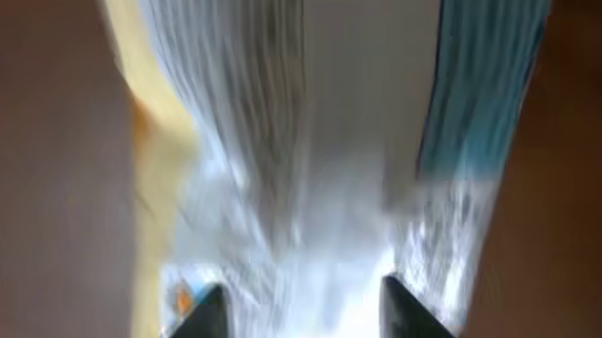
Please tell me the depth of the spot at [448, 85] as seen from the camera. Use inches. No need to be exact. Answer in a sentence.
The distance between the camera and the spot at [448, 85] comes out to 5 in.
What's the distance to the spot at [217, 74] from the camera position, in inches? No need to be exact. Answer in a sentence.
In camera coordinates, the spot at [217, 74] has a depth of 5 in.
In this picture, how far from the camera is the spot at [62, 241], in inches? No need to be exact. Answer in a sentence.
Seen from the camera, the spot at [62, 241] lies at a depth of 6 in.
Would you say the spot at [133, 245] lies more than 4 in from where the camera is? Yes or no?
Yes
